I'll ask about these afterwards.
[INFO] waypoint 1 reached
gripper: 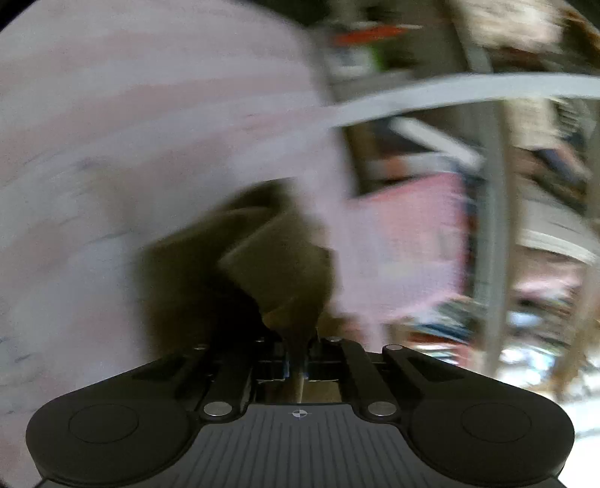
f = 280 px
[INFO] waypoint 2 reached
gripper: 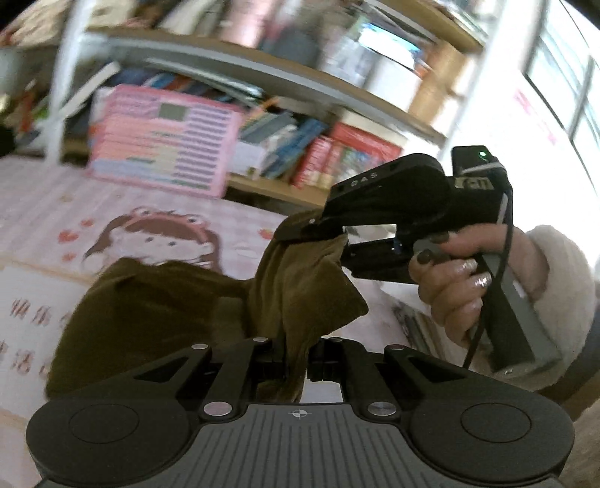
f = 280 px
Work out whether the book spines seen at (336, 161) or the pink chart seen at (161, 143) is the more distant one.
the book spines
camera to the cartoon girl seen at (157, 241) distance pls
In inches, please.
approx. 14.2 in
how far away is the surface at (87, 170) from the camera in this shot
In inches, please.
approx. 18.7 in
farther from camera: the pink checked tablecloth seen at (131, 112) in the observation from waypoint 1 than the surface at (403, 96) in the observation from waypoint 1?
no
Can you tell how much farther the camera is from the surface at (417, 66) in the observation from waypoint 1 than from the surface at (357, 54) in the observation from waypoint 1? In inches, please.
approx. 4.1 in
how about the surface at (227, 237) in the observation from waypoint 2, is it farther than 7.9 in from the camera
yes
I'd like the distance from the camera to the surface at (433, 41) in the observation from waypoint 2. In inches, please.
approx. 19.2 in
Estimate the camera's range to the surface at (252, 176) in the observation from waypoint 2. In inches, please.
approx. 23.7 in
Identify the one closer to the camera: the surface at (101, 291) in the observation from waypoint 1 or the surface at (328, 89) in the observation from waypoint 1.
the surface at (101, 291) in the observation from waypoint 1
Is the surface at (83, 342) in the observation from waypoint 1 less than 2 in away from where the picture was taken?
no
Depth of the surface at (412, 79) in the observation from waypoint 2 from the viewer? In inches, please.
approx. 20.4 in
